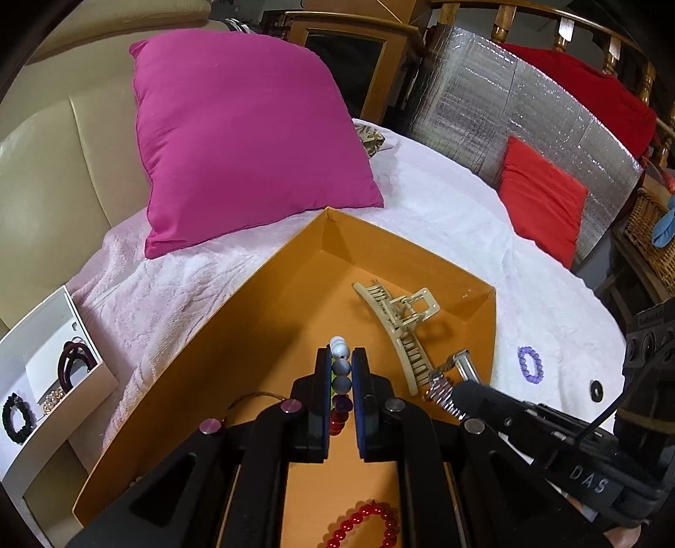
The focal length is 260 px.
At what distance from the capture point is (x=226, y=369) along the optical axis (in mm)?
192

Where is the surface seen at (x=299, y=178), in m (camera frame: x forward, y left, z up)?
(0.311, 0.048, 0.143)

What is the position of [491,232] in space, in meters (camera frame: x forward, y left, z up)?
(0.483, -0.336, 0.123)

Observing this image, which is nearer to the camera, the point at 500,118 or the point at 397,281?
the point at 397,281

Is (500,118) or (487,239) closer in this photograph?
(487,239)

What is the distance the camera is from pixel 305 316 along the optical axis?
0.793 feet

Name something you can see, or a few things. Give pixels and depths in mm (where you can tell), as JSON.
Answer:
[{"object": "orange box", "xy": [219, 328], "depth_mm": 173}, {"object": "white tray", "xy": [45, 375]}, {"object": "black ring", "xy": [597, 391]}, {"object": "white blanket", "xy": [544, 303], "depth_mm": 375}, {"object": "magenta cushion", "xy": [244, 138], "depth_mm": 242}, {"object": "red bead bracelet", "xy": [363, 522]}]

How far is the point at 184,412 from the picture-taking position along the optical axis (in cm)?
15.7

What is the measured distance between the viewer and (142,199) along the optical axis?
26.3 centimetres

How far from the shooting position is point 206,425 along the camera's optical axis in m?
0.064

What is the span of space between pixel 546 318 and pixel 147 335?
56.3cm

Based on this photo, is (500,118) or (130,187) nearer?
(130,187)

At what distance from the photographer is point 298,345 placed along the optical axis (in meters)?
0.221

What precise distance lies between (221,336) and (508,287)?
16.76 inches

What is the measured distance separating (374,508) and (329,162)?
400 mm

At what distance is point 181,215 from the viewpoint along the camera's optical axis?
239 mm

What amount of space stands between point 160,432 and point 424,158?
0.674 metres

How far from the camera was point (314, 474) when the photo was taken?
152mm
